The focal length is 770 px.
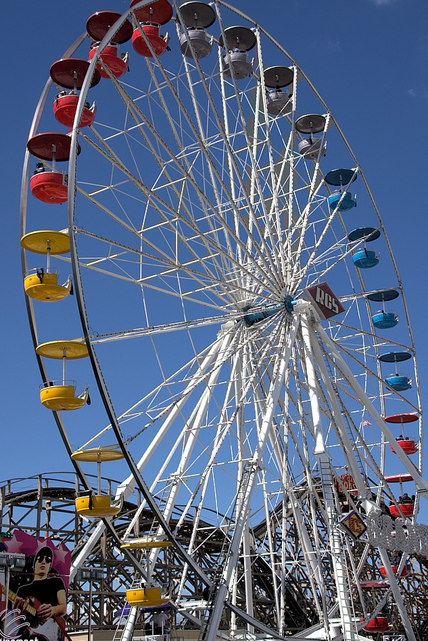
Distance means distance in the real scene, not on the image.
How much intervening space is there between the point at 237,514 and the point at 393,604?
57.1 ft

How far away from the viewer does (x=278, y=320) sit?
1776 cm

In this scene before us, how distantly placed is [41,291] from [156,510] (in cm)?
431

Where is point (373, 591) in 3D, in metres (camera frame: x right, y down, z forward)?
(5.75, 9.75, 27.68)

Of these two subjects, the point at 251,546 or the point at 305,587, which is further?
the point at 305,587

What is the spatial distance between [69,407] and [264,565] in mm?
18021

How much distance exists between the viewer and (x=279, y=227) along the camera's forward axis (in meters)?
17.7

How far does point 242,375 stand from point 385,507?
27.9ft

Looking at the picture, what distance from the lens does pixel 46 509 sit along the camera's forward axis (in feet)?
72.7

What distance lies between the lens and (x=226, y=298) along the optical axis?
1782 centimetres

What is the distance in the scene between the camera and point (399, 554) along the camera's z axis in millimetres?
19730

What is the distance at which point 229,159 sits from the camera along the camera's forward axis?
1569cm

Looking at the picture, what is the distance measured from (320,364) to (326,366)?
207 mm

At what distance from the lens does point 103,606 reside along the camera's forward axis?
912 inches

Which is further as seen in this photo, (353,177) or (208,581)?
(353,177)

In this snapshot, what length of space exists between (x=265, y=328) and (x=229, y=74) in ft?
23.4

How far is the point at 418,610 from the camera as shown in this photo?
98.9ft

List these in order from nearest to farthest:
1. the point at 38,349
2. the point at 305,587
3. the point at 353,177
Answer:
the point at 38,349, the point at 353,177, the point at 305,587

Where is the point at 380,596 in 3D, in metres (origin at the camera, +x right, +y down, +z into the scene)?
(6.41, 10.62, 29.63)

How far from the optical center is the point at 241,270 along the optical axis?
16.4 m

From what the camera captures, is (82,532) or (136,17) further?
(82,532)

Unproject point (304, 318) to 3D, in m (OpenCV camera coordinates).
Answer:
(2.04, -0.04, 17.21)

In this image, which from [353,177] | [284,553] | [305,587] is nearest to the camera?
[284,553]
